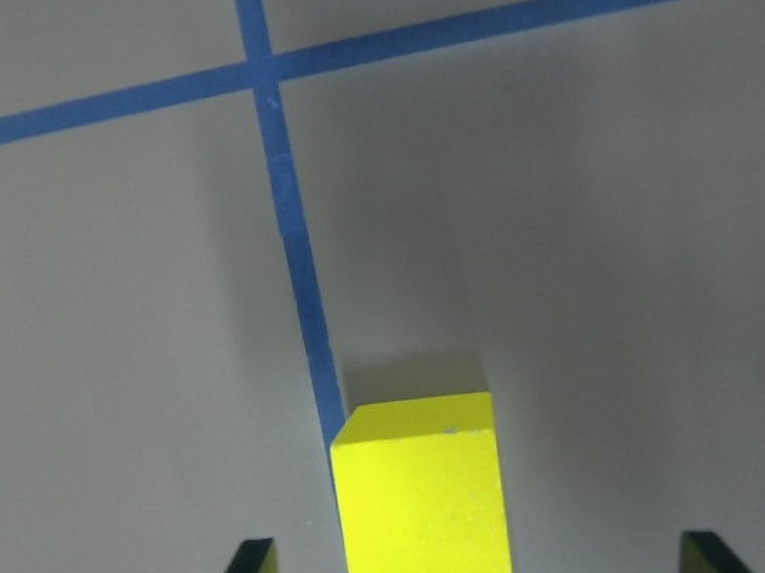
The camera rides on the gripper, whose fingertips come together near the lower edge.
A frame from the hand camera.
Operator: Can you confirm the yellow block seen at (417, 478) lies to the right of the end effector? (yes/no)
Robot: no
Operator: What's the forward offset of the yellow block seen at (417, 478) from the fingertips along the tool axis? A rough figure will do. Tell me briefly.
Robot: 4 cm from the fingertips.
